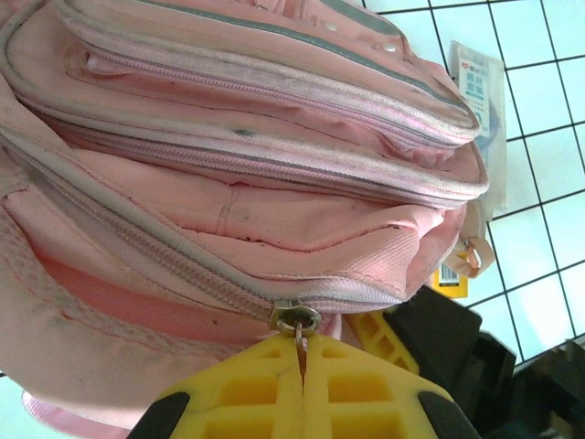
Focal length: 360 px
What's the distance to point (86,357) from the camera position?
101 mm

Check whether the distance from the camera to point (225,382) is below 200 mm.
yes

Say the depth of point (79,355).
101 mm

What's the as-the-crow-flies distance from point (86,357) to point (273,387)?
63 mm

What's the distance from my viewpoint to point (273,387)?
71 mm

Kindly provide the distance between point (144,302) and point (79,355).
22 mm

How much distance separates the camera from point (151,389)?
103 mm

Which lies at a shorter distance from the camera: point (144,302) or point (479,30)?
point (144,302)

